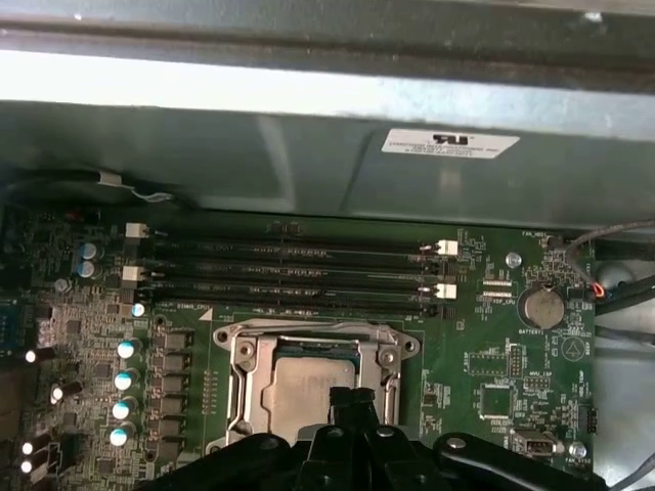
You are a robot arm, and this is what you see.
**Question:** Depth of the spot at pixel (264, 215) from the viewer in centimeters?
**Answer:** Depth: 20.7 cm.

**Question:** what depth is the round coin battery at pixel (541, 305) at
In centimeters, please.
**Answer:** Depth: 20.2 cm.

**Question:** How far is the cpu cover at pixel (247, 358) located from the round coin battery at pixel (541, 305) in centimeters?
**Answer:** ~14.8 cm

**Question:** how far is the spot at pixel (264, 215) from the spot at pixel (357, 253) in real life
In centimeters, please.
**Answer:** Best guess: 5.1 cm.

**Question:** Find the distance between the cpu cover at pixel (247, 358) and the camera. In centimeters, please.
**Answer:** It's 19.7 cm away.

**Question:** Tell me if the spot at pixel (22, 324) is beyond 10 cm from the camera. True or false?
**Answer:** True.

**Question:** What's the distance from my viewpoint to the spot at pixel (186, 329) in centimeters?
**Answer:** 20.2 cm from the camera.

**Question:** distance camera the spot at pixel (133, 313)
In centimeters, please.
**Answer:** Somewhere near 19.4 cm.

